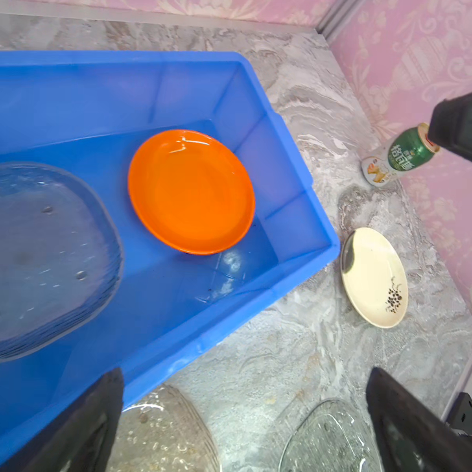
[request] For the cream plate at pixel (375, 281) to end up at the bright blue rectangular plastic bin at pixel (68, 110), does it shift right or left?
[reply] Left
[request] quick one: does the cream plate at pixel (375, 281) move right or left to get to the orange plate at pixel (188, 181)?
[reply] Left
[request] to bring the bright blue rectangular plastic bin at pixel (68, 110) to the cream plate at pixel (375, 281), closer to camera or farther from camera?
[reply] Farther
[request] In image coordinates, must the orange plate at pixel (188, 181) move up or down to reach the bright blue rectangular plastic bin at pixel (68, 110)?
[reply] Up
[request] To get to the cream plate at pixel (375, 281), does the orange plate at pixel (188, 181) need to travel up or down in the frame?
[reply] Down
